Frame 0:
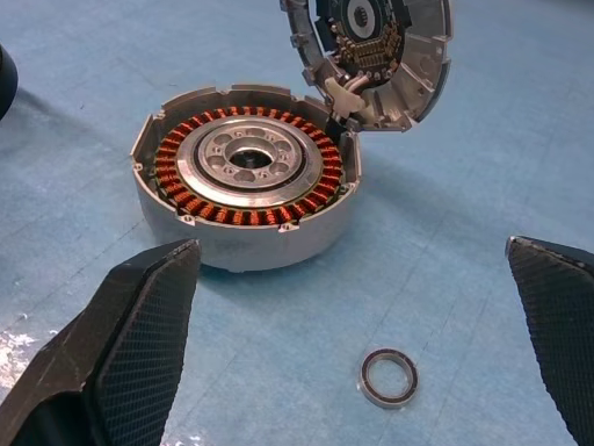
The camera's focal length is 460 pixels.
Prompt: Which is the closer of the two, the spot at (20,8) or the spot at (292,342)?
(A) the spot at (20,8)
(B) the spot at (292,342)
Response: B

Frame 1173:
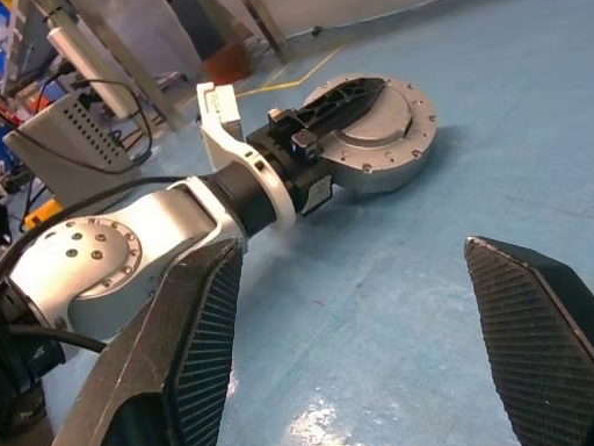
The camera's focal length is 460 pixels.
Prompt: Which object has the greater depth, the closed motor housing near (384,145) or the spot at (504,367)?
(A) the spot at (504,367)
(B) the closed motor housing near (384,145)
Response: B

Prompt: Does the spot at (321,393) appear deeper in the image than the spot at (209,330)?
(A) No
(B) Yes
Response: B

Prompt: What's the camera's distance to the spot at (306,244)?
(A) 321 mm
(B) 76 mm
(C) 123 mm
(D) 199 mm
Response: A

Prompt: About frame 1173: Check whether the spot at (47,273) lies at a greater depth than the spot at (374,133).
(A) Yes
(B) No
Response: B

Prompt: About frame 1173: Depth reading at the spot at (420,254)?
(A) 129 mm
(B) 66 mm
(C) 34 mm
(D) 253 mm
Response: D

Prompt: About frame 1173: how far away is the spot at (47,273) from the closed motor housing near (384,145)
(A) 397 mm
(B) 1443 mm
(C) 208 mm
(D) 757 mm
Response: C

